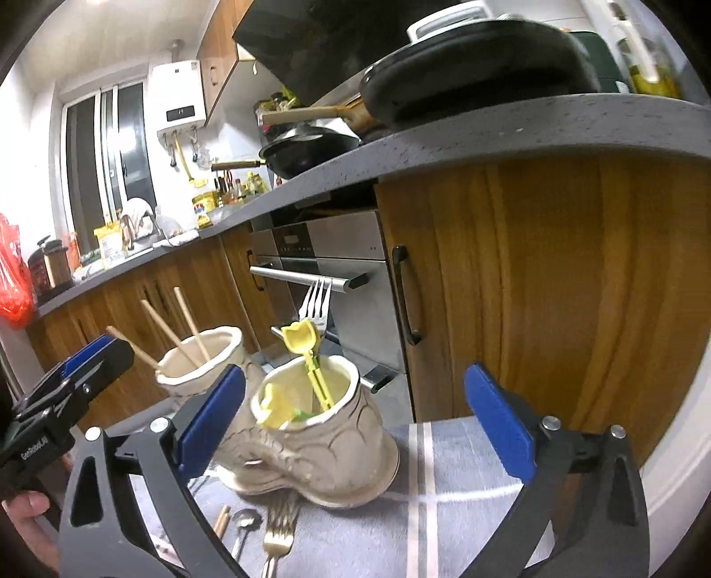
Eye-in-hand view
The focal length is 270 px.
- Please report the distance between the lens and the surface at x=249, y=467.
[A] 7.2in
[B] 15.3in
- A
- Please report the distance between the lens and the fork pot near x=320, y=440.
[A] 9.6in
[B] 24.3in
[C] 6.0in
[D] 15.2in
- C
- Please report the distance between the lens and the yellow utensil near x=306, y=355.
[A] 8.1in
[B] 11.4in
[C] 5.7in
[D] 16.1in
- A
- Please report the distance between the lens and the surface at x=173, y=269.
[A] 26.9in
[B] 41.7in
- B
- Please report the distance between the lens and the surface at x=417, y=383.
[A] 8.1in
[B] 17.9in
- B
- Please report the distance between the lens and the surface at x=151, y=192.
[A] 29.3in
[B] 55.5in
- B
